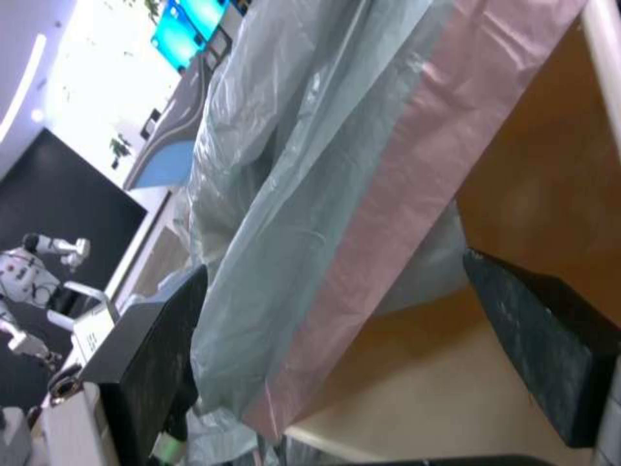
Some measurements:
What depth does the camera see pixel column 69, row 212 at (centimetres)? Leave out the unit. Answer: 432.1
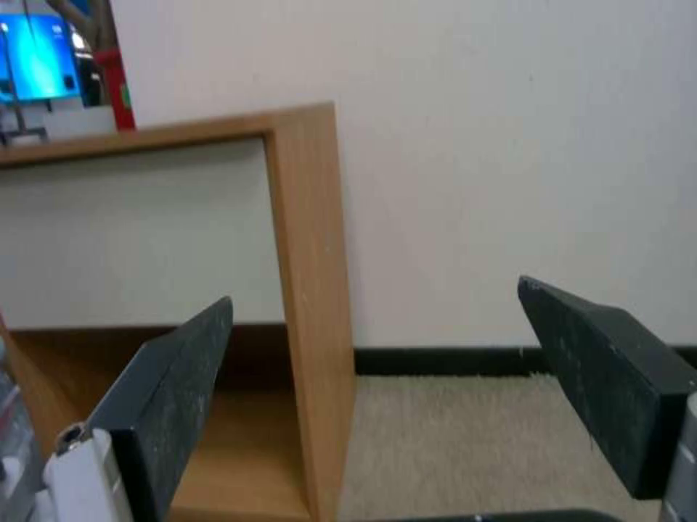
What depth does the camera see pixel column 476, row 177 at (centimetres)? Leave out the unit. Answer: 66.9
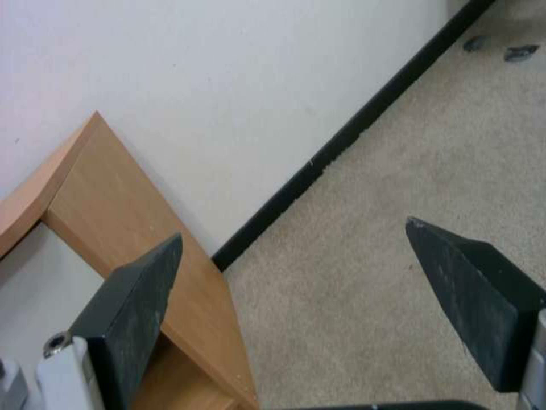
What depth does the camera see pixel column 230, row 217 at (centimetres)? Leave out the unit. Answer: 79.3
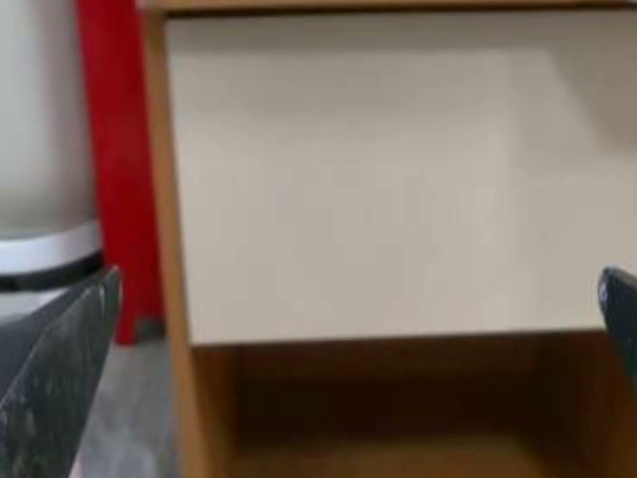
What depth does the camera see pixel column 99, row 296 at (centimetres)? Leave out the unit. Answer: 11.6
